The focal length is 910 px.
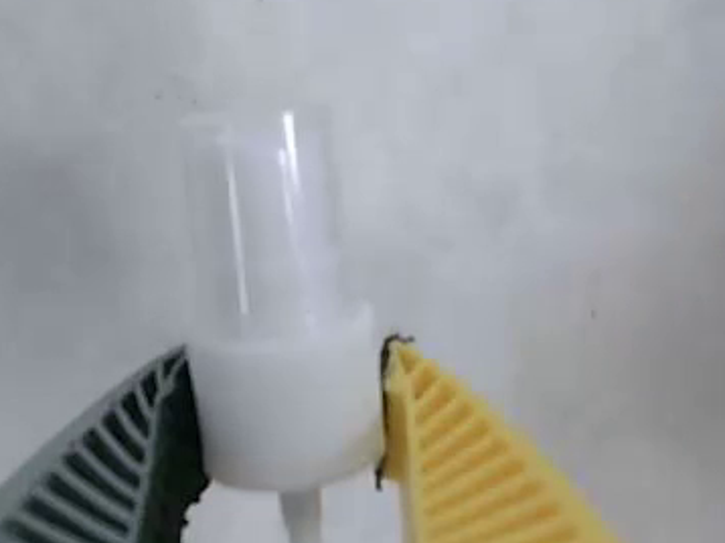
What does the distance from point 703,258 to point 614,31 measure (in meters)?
0.041

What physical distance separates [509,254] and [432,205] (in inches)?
0.60

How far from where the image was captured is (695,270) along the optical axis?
158 millimetres

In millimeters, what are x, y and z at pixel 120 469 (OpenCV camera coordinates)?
(-28, 22, 104)

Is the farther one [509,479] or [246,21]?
[246,21]

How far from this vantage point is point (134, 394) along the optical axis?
0.114 m

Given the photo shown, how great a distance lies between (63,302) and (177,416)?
3.5 cm

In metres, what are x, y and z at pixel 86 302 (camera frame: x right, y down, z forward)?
(-0.043, 0.005, 0.139)

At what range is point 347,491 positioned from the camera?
0.149 metres

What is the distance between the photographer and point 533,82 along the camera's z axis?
0.150m

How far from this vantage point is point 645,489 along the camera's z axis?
0.519 ft

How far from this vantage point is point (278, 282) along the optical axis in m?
0.113

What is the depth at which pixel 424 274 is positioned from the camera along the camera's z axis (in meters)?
0.149

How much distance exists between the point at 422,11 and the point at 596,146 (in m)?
0.037

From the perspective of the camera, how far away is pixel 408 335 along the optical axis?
0.149 meters

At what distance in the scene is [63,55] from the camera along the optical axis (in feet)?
0.446

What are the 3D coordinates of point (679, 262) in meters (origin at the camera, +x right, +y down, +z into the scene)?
(0.053, -0.002, 0.157)

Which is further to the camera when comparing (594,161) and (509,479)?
(594,161)

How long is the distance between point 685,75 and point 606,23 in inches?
0.64

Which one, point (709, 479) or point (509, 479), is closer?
point (509, 479)

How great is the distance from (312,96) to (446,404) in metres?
0.054
